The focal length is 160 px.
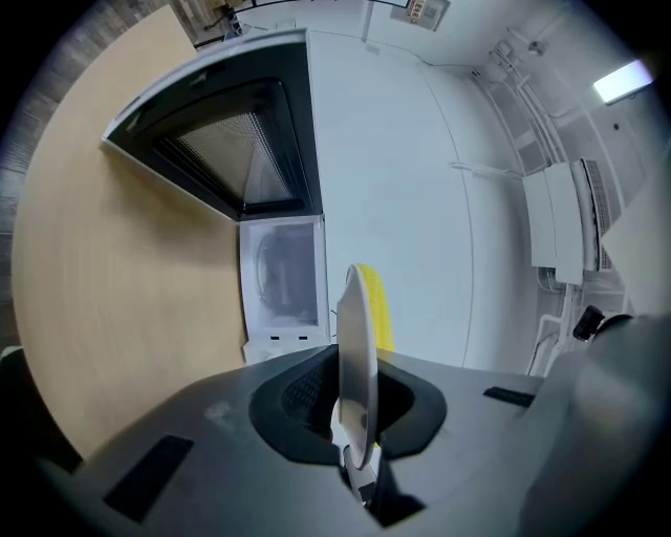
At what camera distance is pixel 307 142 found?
0.15 m

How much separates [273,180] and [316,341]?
35.6 cm

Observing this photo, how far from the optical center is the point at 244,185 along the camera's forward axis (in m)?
0.23

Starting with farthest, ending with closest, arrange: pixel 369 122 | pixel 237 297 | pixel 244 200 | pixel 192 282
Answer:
pixel 369 122, pixel 237 297, pixel 244 200, pixel 192 282

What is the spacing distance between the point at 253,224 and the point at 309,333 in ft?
1.00

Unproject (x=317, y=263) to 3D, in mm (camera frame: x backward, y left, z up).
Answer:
(-375, 49, 7)

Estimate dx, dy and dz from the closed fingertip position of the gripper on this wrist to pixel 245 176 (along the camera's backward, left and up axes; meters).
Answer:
(-0.094, 0.149, 0.192)

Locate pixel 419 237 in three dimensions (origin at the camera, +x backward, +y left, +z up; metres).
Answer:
(-0.944, -0.527, 0.189)

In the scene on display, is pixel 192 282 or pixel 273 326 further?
pixel 273 326

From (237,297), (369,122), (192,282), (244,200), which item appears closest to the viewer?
(192,282)

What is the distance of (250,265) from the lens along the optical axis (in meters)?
0.37

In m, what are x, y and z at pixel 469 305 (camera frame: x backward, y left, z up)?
(-1.011, -1.025, -0.304)

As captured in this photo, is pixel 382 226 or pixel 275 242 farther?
pixel 382 226

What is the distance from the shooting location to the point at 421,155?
0.91 meters

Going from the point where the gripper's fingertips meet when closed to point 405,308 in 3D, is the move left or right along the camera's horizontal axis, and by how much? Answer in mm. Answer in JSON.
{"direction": "right", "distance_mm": 428}

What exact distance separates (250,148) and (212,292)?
10.84 inches

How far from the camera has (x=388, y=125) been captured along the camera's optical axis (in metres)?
0.88

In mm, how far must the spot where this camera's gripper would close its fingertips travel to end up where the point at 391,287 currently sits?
900

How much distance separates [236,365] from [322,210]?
1.421ft

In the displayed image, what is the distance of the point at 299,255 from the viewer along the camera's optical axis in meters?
0.39

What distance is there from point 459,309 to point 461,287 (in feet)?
0.56

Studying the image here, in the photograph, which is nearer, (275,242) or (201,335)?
(201,335)

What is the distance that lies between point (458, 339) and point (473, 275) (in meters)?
0.52

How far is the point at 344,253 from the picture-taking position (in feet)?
2.99

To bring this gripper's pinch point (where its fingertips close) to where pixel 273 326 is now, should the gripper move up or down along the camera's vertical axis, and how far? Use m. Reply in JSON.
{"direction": "down", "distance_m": 0.100}

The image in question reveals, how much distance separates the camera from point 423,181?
925mm

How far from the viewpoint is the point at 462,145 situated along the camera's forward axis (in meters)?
0.93
